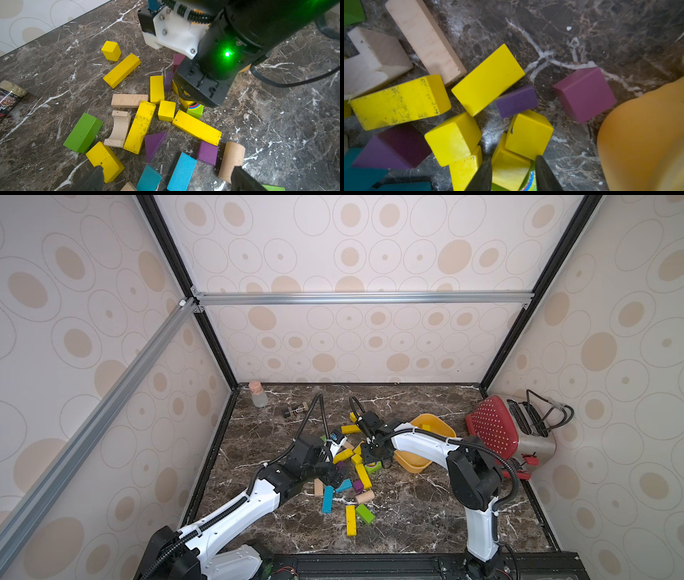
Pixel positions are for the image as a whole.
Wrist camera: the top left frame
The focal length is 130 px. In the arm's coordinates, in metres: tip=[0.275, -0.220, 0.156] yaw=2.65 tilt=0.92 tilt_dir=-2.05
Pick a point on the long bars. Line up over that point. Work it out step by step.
Long bars: pixel (197, 127)
Where the gripper would land: (169, 169)
Gap right in the picture ≈ 0.054 m
Gap up in the picture ≈ 0.067 m
Picture right, in the arm's axes = (cos(yaw), sin(yaw)) = (cos(2.65), sin(2.65)) = (-0.882, 0.472)
Picture up, in the arm's axes = (-sin(yaw), cos(yaw)) = (-0.472, -0.882)
Move = gap right × picture right + gap up × picture up = 0.054 × (-0.882, 0.472) + 0.067 × (-0.472, -0.882) = (-0.079, -0.034) m
New position = tip + move = (0.275, -0.220) + (-0.079, -0.034) = (0.196, -0.254) m
Distance to move = √((-0.079)² + (-0.034)²) = 0.086 m
Lined up already (within 0.02 m)? 0.086 ≥ 0.02, so no
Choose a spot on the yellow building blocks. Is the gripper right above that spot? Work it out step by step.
Yellow building blocks: pixel (139, 127)
Where the gripper would land: (169, 169)
Gap right in the picture ≈ -0.054 m
Gap up in the picture ≈ 0.067 m
Picture right, in the arm's axes = (cos(yaw), sin(yaw)) = (cos(2.65), sin(2.65)) = (-0.882, 0.472)
Picture up, in the arm's axes = (-sin(yaw), cos(yaw)) = (-0.472, -0.882)
Move = gap right × picture right + gap up × picture up = -0.054 × (-0.882, 0.472) + 0.067 × (-0.472, -0.882) = (0.016, -0.085) m
New position = tip + move = (0.275, -0.220) + (0.016, -0.085) = (0.291, -0.305) m
Distance to move = √(0.016² + (-0.085)²) = 0.086 m
Lined up (within 0.02 m)? 0.086 ≥ 0.02, so no
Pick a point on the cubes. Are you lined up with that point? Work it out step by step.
Cubes: pixel (111, 50)
Where the gripper would land: (169, 169)
Gap right in the picture ≈ -0.133 m
Gap up in the picture ≈ 0.235 m
Picture right, in the arm's axes = (cos(yaw), sin(yaw)) = (cos(2.65), sin(2.65)) = (-0.882, 0.472)
Picture up, in the arm's axes = (-sin(yaw), cos(yaw)) = (-0.472, -0.882)
Move = gap right × picture right + gap up × picture up = -0.133 × (-0.882, 0.472) + 0.235 × (-0.472, -0.882) = (0.006, -0.270) m
New position = tip + move = (0.275, -0.220) + (0.006, -0.270) = (0.281, -0.490) m
Distance to move = √(0.006² + (-0.270)²) = 0.270 m
Lined up (within 0.02 m)? 0.270 ≥ 0.02, so no
